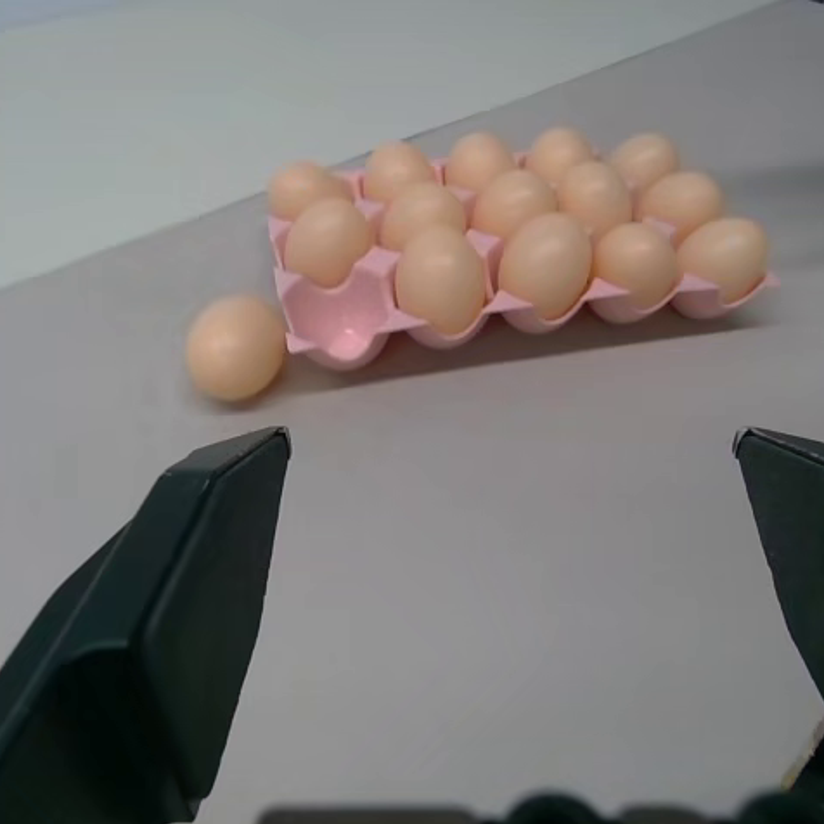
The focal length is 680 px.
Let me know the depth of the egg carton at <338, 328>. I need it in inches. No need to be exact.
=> I'd say 12 in.
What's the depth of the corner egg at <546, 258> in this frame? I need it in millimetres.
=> Looks like 284 mm.
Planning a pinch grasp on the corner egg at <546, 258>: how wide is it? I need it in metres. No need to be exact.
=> Best guess: 0.04 m.
